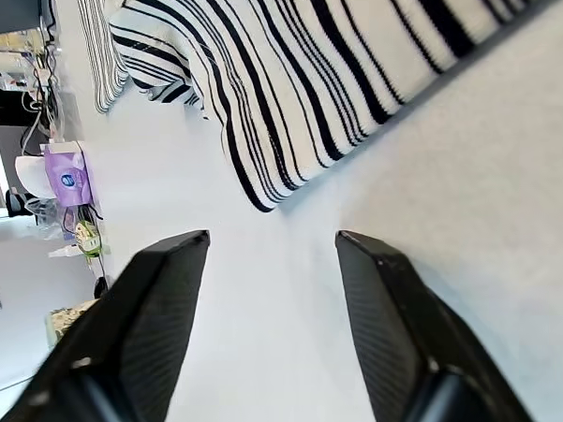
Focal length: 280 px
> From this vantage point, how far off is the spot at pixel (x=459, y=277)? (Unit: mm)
77
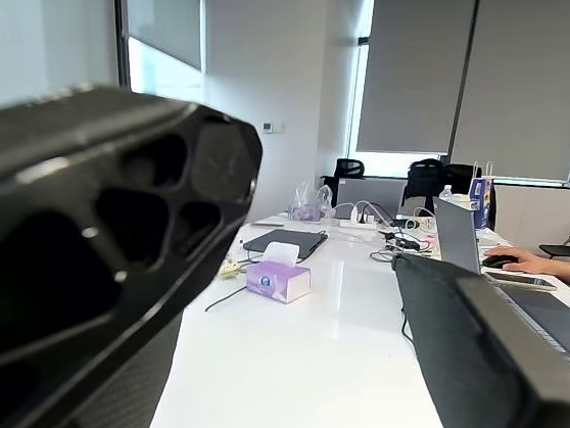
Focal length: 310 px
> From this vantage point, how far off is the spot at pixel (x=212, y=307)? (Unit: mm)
549
